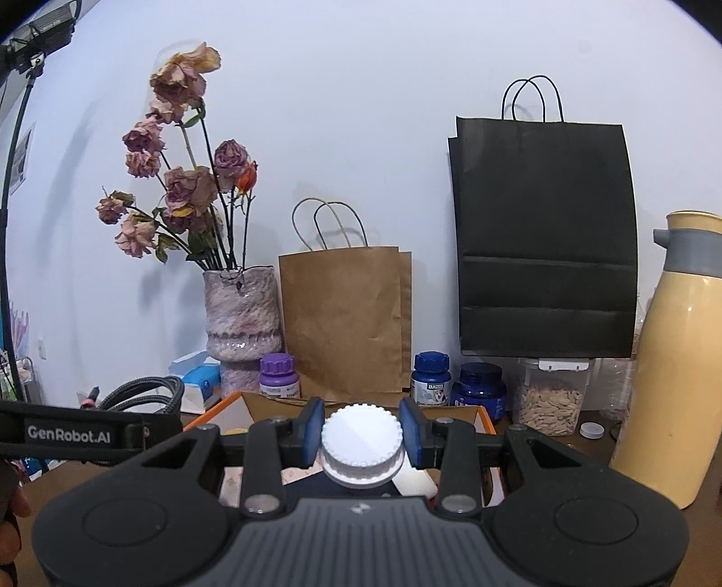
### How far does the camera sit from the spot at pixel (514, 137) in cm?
37.4 centimetres

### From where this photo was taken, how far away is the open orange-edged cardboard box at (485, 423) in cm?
35.1 centimetres

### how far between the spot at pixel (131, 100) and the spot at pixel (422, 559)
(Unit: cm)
114.3 centimetres

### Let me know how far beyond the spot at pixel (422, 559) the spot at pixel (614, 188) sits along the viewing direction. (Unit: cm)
28.3 centimetres

